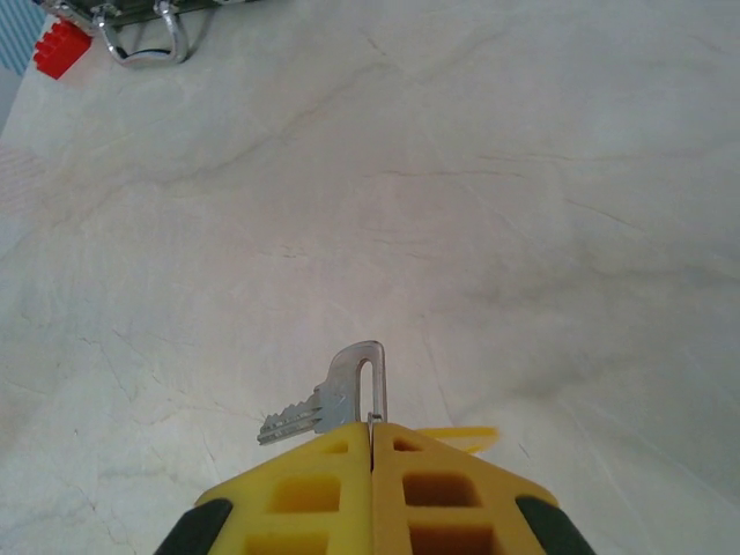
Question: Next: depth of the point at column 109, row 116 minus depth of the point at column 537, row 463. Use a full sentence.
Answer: The extra depth of the point at column 109, row 116 over the point at column 537, row 463 is 23.1 cm.

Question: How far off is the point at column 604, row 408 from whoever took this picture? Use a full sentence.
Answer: The picture puts the point at column 604, row 408 at a depth of 14.0 cm.

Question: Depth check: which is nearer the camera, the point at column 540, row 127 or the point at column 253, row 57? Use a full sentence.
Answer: Comparing the point at column 540, row 127 with the point at column 253, row 57, the nearer to the camera is the point at column 540, row 127.

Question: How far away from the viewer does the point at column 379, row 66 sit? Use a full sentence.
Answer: The camera sees the point at column 379, row 66 at a depth of 22.3 cm.

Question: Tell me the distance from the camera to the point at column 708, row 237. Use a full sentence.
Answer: Measured from the camera, the point at column 708, row 237 is 13.5 cm away.

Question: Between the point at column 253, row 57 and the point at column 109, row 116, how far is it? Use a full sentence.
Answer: As the crow flies, the point at column 109, row 116 to the point at column 253, row 57 is 17.3 cm.

